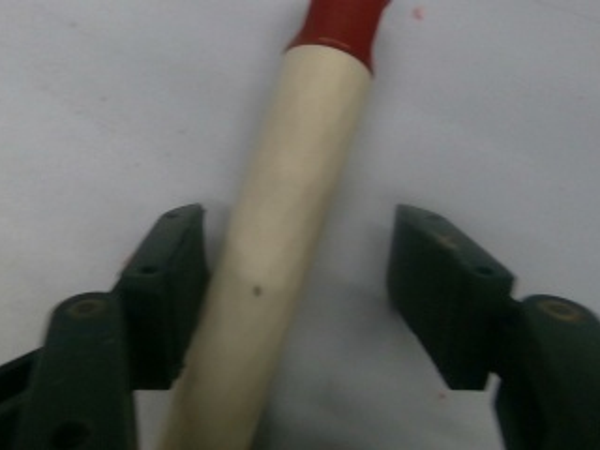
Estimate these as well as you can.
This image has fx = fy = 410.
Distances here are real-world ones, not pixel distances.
The estimated distance from the spot at <454, 126> to the spot at <574, 149> is 3.6 cm.
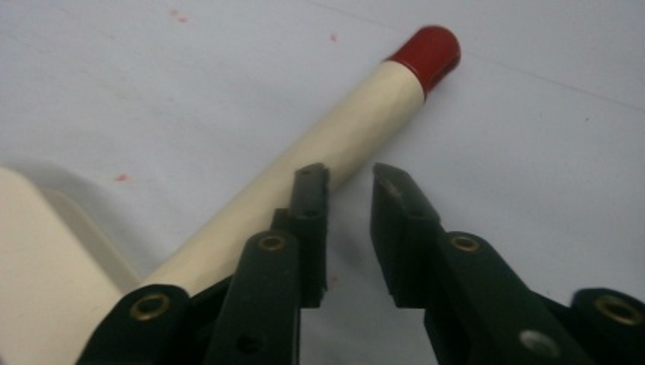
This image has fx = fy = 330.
The estimated distance from the spot at <583, 181> to the spot at <403, 178> is 9.8 cm.
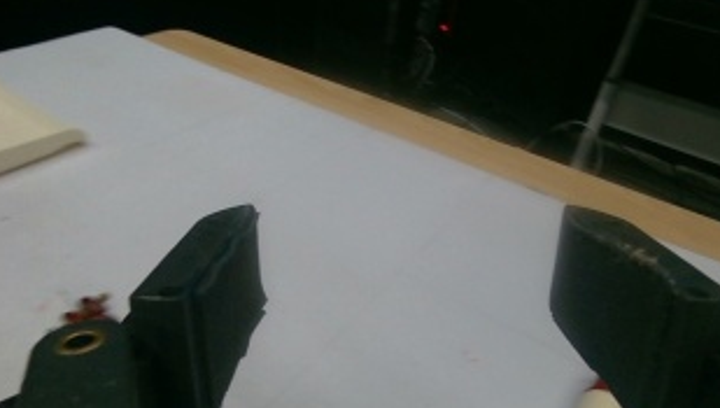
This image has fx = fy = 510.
The estimated distance from the spot at <187, 1> to the spot at <441, 169> is 104.1 cm.
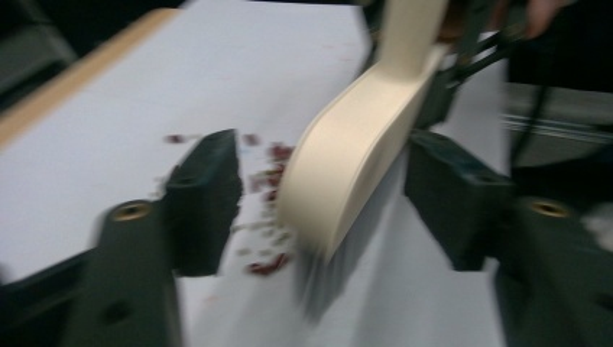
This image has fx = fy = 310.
The estimated distance from the spot at <185, 106> to the spot at <198, 233> is 33.3 cm.
